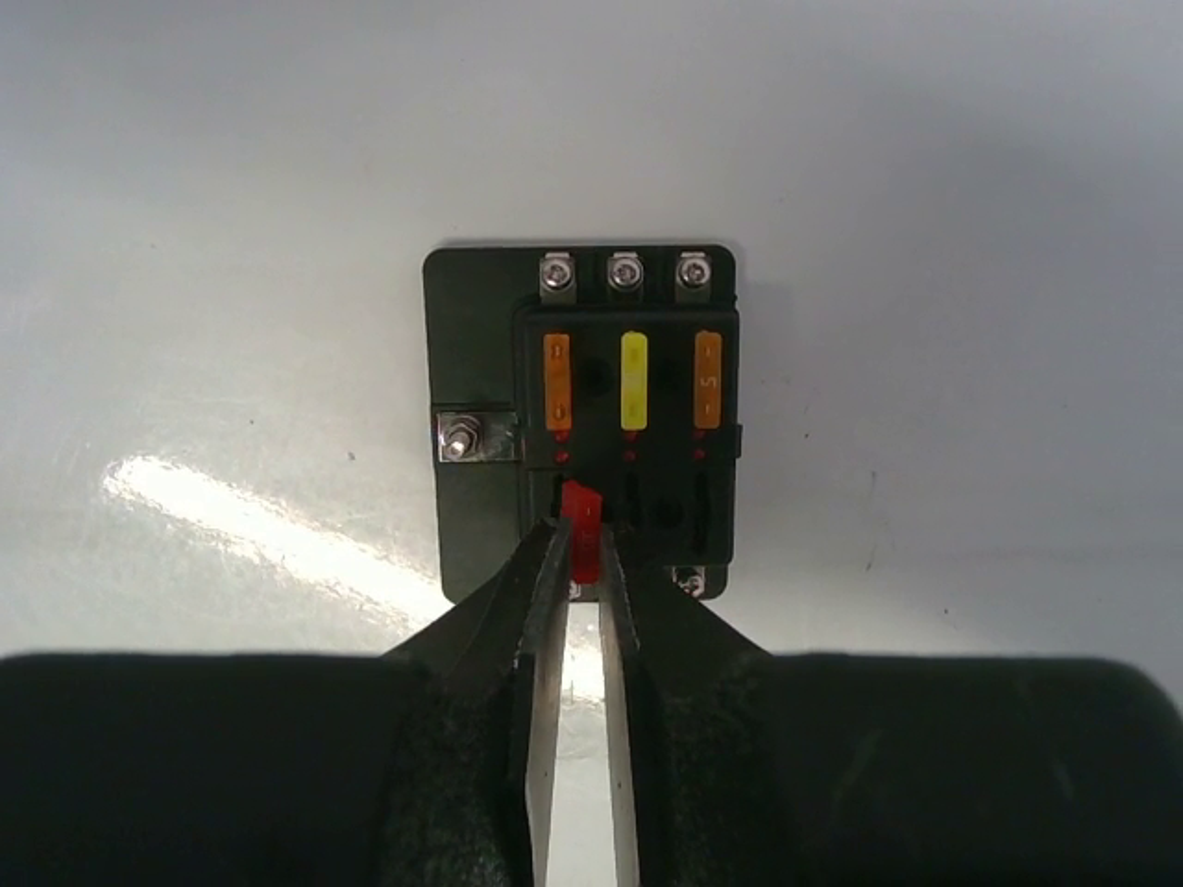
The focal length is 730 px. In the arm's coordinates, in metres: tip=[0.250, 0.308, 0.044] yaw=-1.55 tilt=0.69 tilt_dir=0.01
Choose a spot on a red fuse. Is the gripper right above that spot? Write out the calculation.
Red fuse: at (585, 533)
Spot straight below the gripper: (569, 536)
Error right in the image ≈ 0.003 m
Error up in the image ≈ 0.004 m
Image right, in the arm's axes = (cos(yaw), sin(yaw)) = (cos(-1.55), sin(-1.55)) = (0.021, -1.000)
Image up, in the arm's axes = (-sin(yaw), cos(yaw)) = (1.000, 0.021)
Move = error right * image right + error up * image up = 0.003 * (0.021, -1.000) + 0.004 * (1.000, 0.021) = (0.004, -0.003) m
New position = tip + move = (0.250, 0.308) + (0.004, -0.003) = (0.254, 0.305) m
Distance to move = sqrt(0.004^2 + (-0.003)^2) = 0.005 m
Lined up (within 0.02 m)? 0.005 < 0.02, so yes
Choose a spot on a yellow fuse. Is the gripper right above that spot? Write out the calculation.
Yellow fuse: at (636, 381)
Spot straight below the gripper: (569, 536)
Error right in the image ≈ 0.014 m
Error up in the image ≈ 0.032 m
Image right, in the arm's axes = (cos(yaw), sin(yaw)) = (cos(-1.55), sin(-1.55)) = (0.021, -1.000)
Image up, in the arm's axes = (-sin(yaw), cos(yaw)) = (1.000, 0.021)
Move = error right * image right + error up * image up = 0.014 * (0.021, -1.000) + 0.032 * (1.000, 0.021) = (0.032, -0.013) m
New position = tip + move = (0.250, 0.308) + (0.032, -0.013) = (0.282, 0.295) m
Distance to move = sqrt(0.032^2 + (-0.013)^2) = 0.035 m
Lined up (within 0.02 m)? 0.035 >= 0.02, so no
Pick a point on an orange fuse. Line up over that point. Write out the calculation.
Orange fuse: at (557, 381)
Spot straight below the gripper: (569, 536)
Error right in the image ≈ -0.002 m
Error up in the image ≈ 0.031 m
Image right, in the arm's axes = (cos(yaw), sin(yaw)) = (cos(-1.55), sin(-1.55)) = (0.021, -1.000)
Image up, in the arm's axes = (-sin(yaw), cos(yaw)) = (1.000, 0.021)
Move = error right * image right + error up * image up = -0.002 * (0.021, -1.000) + 0.031 * (1.000, 0.021) = (0.031, 0.003) m
New position = tip + move = (0.250, 0.308) + (0.031, 0.003) = (0.281, 0.311) m
Distance to move = sqrt(0.031^2 + 0.003^2) = 0.031 m
Lined up before the move (within 0.02 m)? 0.031 >= 0.02, so no
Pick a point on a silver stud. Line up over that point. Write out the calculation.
Silver stud: at (461, 438)
Spot straight below the gripper: (569, 536)
Error right in the image ≈ -0.026 m
Error up in the image ≈ 0.017 m
Image right, in the arm's axes = (cos(yaw), sin(yaw)) = (cos(-1.55), sin(-1.55)) = (0.021, -1.000)
Image up, in the arm's axes = (-sin(yaw), cos(yaw)) = (1.000, 0.021)
Move = error right * image right + error up * image up = -0.026 * (0.021, -1.000) + 0.017 * (1.000, 0.021) = (0.016, 0.026) m
New position = tip + move = (0.250, 0.308) + (0.016, 0.026) = (0.266, 0.334) m
Distance to move = sqrt(0.016^2 + 0.026^2) = 0.031 m
Lined up before the move (within 0.02 m)? 0.031 >= 0.02, so no
